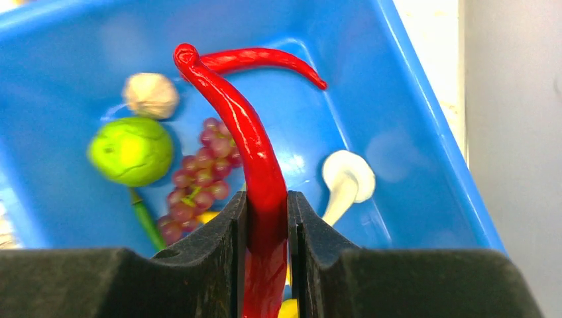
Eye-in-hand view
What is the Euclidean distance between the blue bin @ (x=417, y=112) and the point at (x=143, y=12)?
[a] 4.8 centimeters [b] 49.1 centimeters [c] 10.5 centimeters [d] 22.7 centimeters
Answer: [d]
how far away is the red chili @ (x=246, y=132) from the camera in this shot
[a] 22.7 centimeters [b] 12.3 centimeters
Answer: [b]
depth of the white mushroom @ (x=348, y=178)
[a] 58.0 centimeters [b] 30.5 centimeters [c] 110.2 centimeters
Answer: [b]
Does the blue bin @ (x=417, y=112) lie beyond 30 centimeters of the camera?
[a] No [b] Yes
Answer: [a]
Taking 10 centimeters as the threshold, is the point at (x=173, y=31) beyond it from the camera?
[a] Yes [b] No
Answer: [a]
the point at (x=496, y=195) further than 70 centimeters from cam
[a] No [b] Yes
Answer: [a]
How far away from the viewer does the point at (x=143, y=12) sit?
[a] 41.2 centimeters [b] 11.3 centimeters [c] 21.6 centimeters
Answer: [c]
